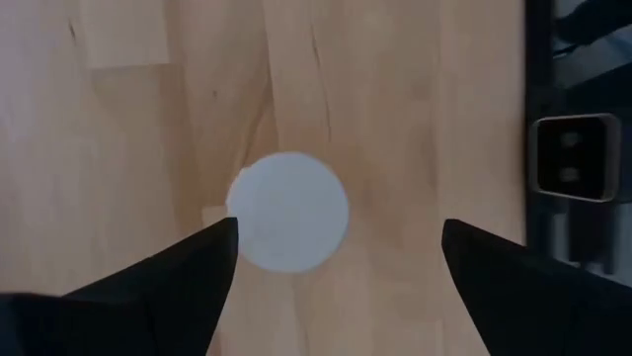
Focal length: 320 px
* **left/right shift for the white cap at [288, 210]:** 2.1cm left
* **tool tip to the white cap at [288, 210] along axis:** 1.0cm
